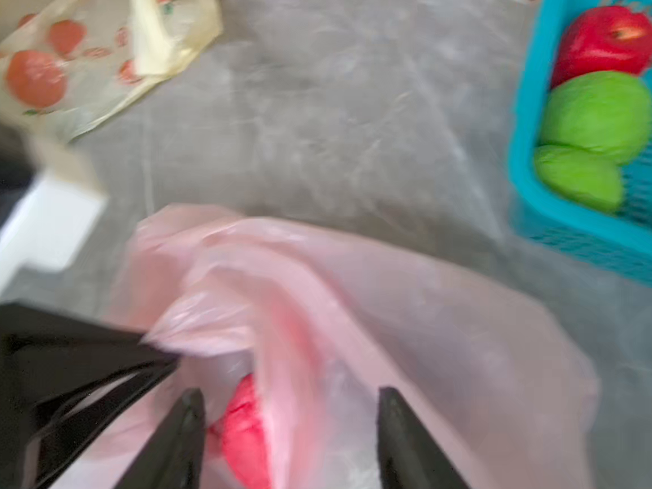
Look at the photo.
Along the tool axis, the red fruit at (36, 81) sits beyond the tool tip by 13.5 inches.
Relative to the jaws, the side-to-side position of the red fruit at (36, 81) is 10.6 inches to the left.
